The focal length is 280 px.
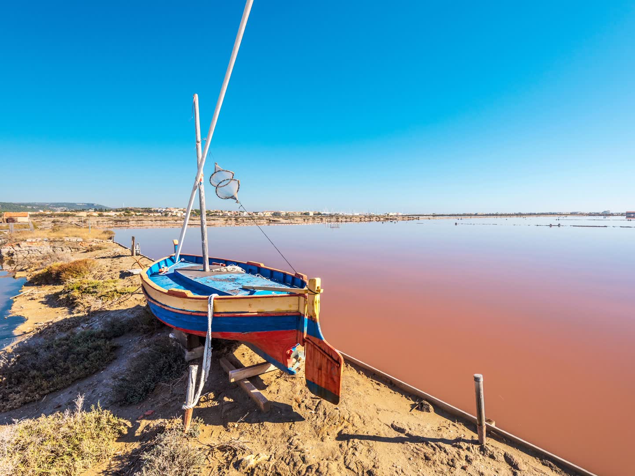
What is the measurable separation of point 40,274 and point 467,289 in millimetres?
19172

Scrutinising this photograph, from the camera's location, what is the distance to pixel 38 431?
12.9 ft

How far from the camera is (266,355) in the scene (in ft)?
17.8

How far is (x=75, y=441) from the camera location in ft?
12.6

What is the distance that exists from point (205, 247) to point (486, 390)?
7.17m

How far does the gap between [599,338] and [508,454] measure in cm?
656

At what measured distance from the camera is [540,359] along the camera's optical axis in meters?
6.76

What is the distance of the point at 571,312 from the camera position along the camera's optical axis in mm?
9674

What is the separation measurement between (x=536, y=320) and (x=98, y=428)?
37.2 feet

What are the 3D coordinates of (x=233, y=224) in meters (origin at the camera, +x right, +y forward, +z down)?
(-18.43, 62.32, -2.95)

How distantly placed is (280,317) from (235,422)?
5.76 feet

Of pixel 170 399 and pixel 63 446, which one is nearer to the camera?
pixel 63 446

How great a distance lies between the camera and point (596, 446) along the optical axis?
4.39 metres

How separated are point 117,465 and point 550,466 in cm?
569

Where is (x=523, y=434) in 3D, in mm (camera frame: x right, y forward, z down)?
(3372, 4592, 3227)

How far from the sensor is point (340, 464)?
12.2ft

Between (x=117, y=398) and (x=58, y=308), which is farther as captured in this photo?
(x=58, y=308)

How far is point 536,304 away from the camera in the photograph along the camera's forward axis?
34.2ft

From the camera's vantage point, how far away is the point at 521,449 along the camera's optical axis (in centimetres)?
397

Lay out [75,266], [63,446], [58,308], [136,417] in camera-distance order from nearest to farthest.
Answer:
[63,446] < [136,417] < [58,308] < [75,266]

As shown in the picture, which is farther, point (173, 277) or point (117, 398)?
point (173, 277)

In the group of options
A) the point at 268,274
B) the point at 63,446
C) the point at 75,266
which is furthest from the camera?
the point at 75,266

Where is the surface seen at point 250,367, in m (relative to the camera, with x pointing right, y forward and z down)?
(-1.29, 5.44, 2.50)
